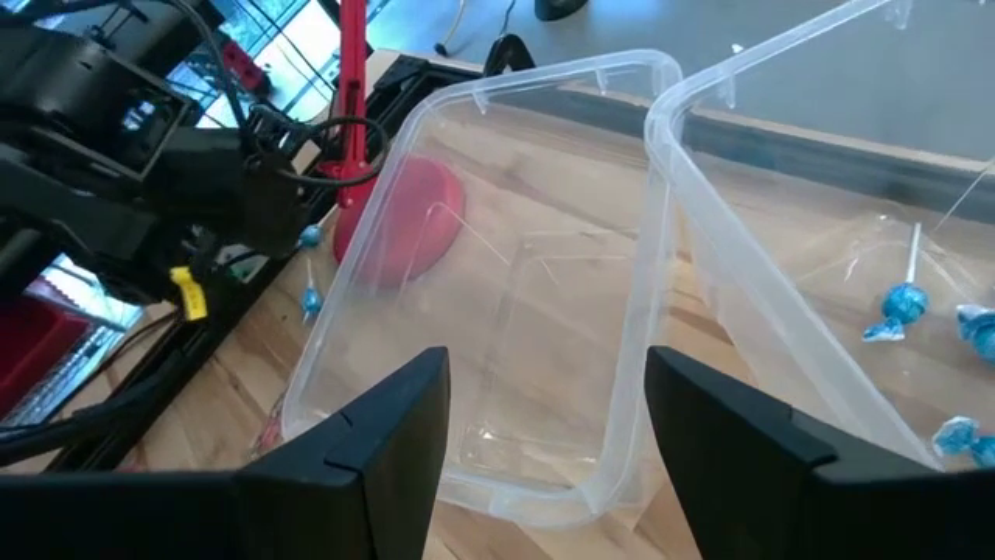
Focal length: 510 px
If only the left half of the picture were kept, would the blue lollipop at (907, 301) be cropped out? yes
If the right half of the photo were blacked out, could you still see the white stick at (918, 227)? no
